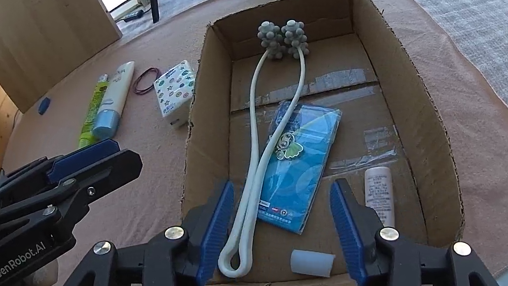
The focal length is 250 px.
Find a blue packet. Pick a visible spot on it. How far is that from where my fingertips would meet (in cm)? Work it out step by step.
Where the fingertips would meet: pixel (282, 189), depth ≈ 12.9 cm
Blue packet: pixel (296, 165), depth ≈ 20.3 cm
Ahead = object depth - fingertip depth = 20.3 - 12.9 = 7.4 cm
Right of the fingertips ≈ 1.2 cm
Down from the fingertips ≈ 0.1 cm
Distance = sqrt(ahead^2 + right^2 + down^2) = sqrt(7.4^2 + 1.2^2 + 0.1^2) = 7.5 cm
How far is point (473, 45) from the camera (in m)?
0.237
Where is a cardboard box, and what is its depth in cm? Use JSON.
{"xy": [360, 70], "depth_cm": 24.7}
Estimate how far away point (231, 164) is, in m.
0.231
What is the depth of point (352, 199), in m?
0.097
